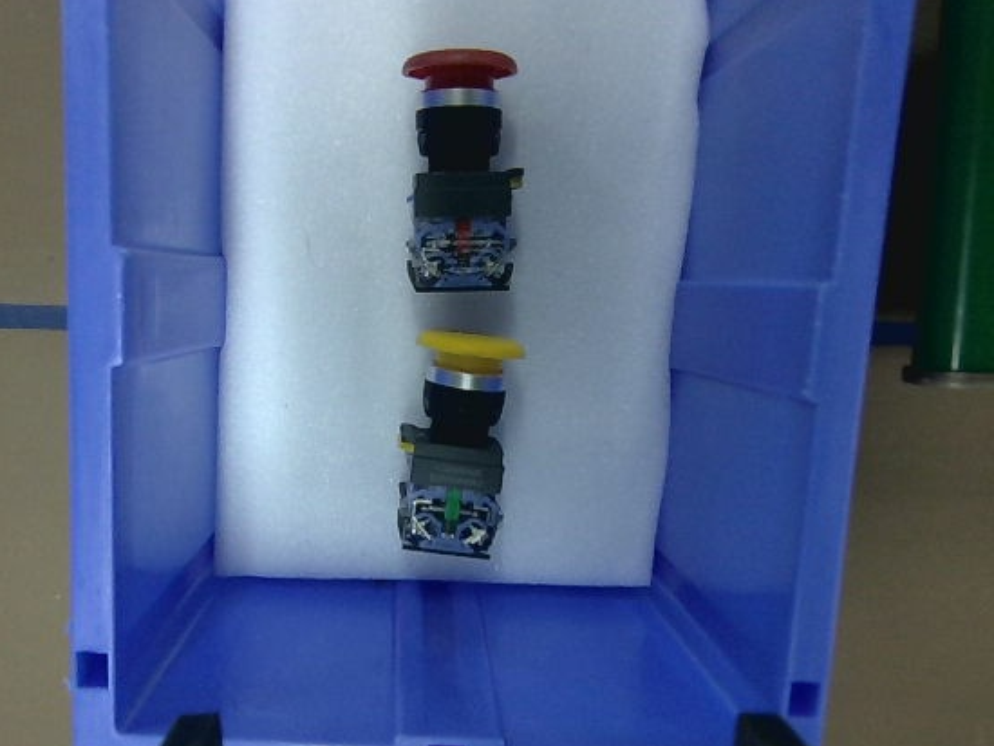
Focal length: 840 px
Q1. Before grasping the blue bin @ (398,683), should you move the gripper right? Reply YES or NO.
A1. NO

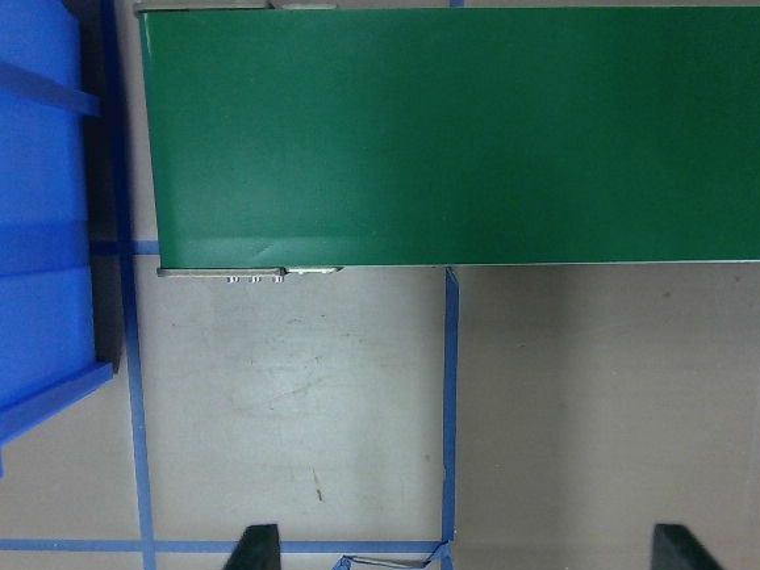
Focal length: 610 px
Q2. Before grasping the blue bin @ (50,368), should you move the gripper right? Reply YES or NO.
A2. NO

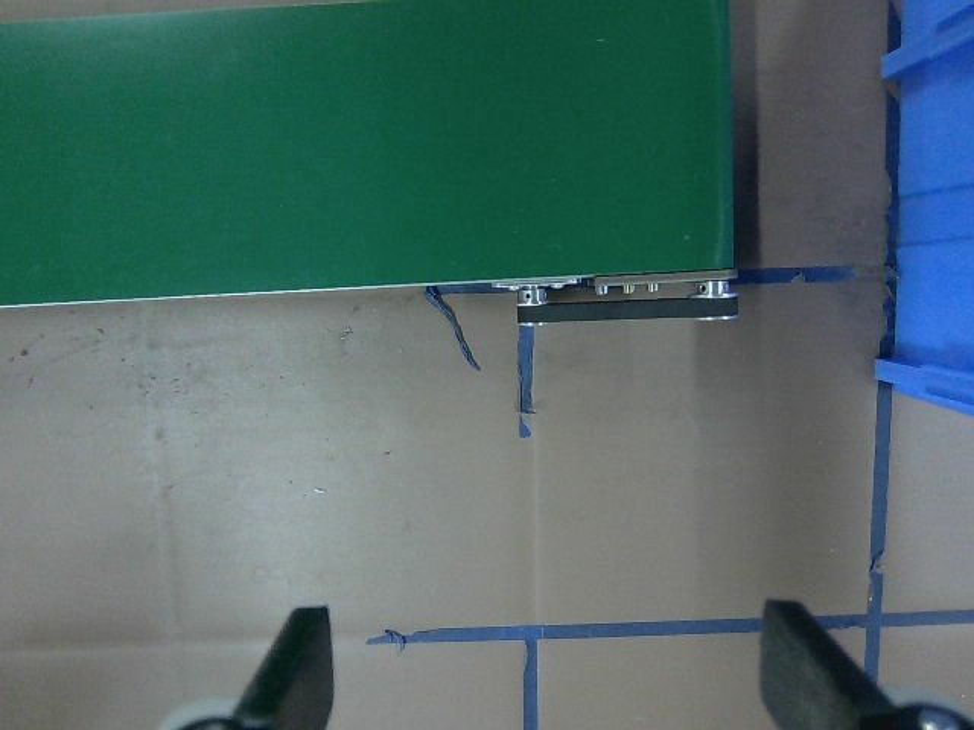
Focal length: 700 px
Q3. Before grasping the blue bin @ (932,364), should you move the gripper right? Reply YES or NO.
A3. YES

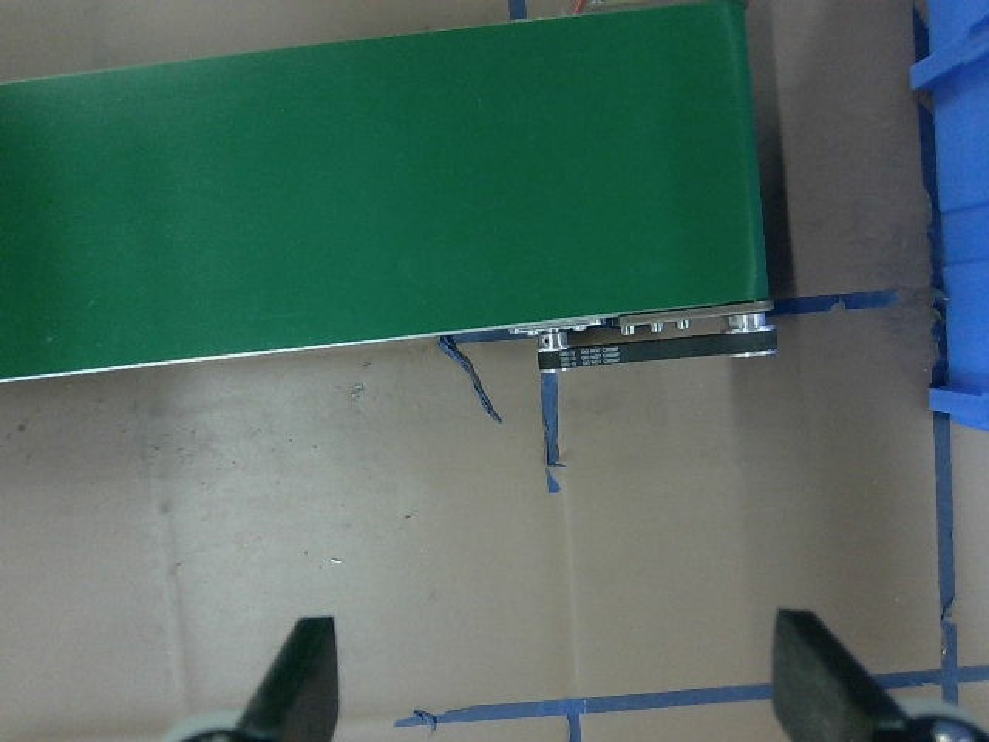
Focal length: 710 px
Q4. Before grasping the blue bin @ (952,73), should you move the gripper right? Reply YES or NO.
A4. YES

